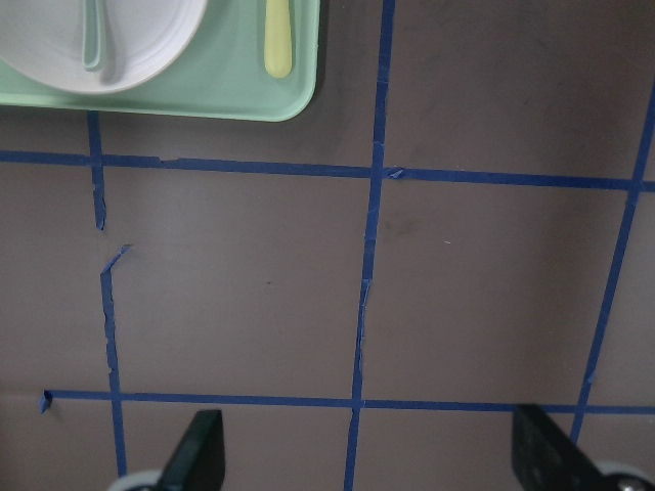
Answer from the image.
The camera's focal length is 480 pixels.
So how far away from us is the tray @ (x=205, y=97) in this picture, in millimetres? Depth: 397 mm.
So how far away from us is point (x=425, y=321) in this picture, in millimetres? Depth: 465 mm.
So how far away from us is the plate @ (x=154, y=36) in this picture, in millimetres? Depth: 380 mm.
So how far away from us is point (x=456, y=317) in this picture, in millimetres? Depth: 465 mm.
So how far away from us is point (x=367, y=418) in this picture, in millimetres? Depth: 496 mm.
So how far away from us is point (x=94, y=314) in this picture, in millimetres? Depth: 452 mm.
